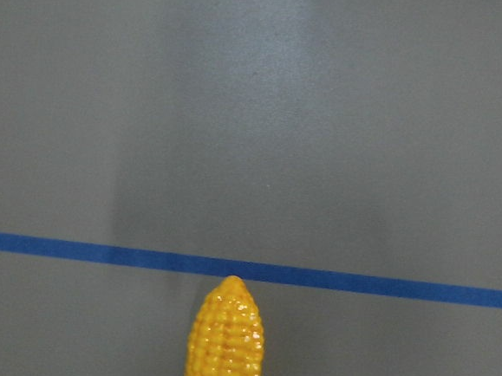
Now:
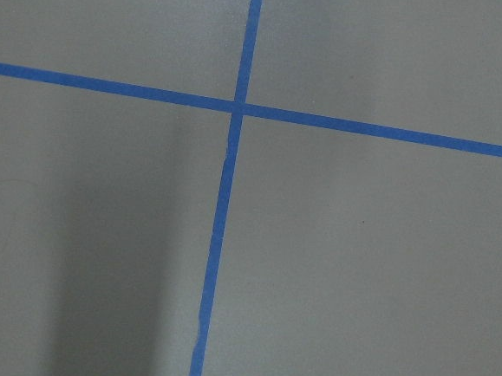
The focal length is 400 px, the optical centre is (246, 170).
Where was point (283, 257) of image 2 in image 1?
out of view
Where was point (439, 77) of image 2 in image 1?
out of view
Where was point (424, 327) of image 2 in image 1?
out of view
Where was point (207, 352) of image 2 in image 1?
out of view
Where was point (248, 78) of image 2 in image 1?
out of view
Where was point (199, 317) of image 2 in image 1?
out of view
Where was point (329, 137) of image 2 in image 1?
out of view
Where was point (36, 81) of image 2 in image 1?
[313, 289]
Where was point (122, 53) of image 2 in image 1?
[431, 237]
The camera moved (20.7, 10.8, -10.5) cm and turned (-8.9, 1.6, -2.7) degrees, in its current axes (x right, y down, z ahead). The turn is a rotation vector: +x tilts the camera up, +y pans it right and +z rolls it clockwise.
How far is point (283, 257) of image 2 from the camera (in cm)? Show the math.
In image 1: out of view, so can't triangulate
Depth ≈ 34.8 cm
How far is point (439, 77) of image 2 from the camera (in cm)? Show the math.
In image 1: out of view, so can't triangulate
Depth ≈ 36.3 cm
